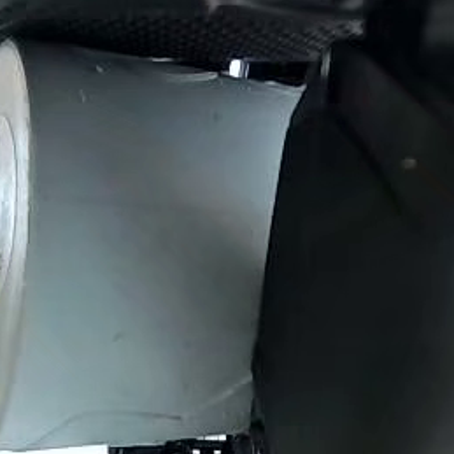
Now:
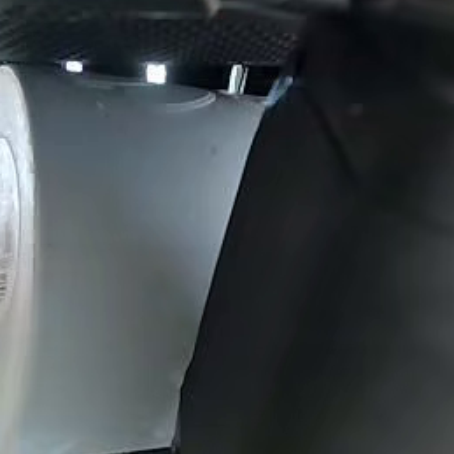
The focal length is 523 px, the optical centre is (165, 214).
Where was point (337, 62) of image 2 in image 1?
moved
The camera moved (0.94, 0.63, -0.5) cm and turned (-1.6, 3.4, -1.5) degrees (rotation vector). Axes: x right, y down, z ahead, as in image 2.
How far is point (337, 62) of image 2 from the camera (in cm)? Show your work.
Same point in image 1: it moved, so can't triangulate
Depth by eye ≈ 5.0 cm
